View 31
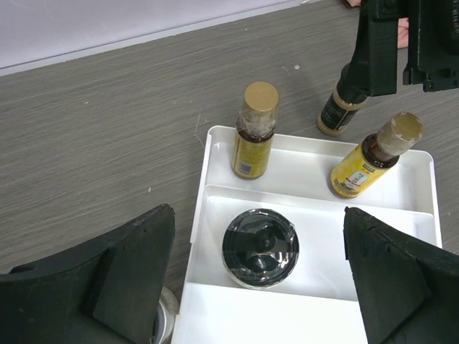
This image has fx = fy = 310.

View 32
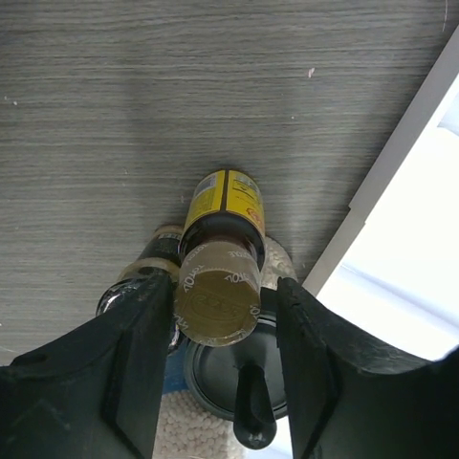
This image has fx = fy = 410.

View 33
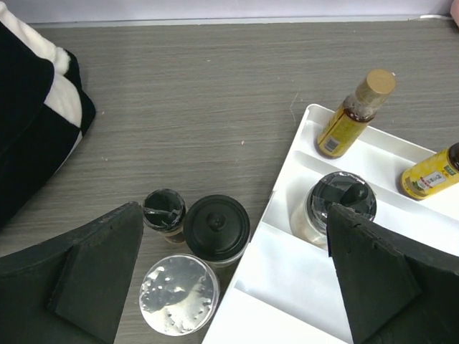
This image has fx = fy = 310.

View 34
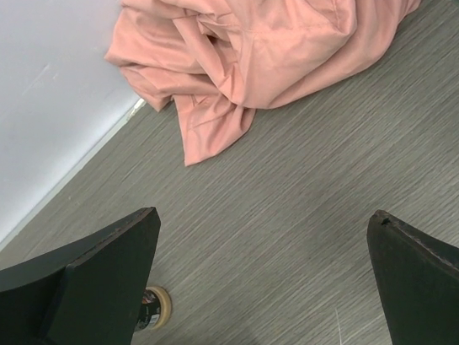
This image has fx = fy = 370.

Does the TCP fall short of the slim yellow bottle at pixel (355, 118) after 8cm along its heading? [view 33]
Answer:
Yes.
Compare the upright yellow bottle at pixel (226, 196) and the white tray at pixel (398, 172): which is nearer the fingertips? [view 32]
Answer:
The closer one is the upright yellow bottle.
